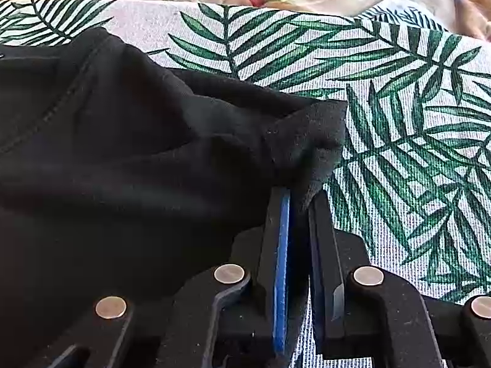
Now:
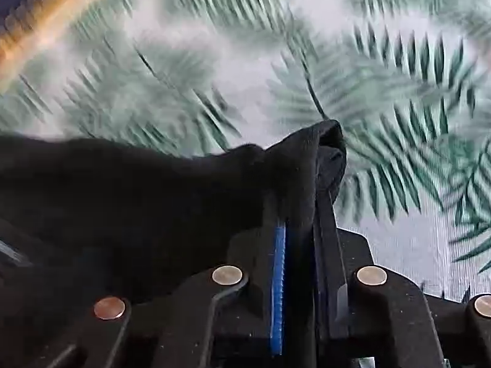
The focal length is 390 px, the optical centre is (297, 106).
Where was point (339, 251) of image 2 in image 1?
on the gripper
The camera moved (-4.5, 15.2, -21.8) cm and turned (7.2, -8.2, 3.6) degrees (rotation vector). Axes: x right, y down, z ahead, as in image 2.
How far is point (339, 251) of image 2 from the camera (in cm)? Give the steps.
In image 1: it moves with the camera, so can't triangulate
Depth by eye ≈ 9.1 cm
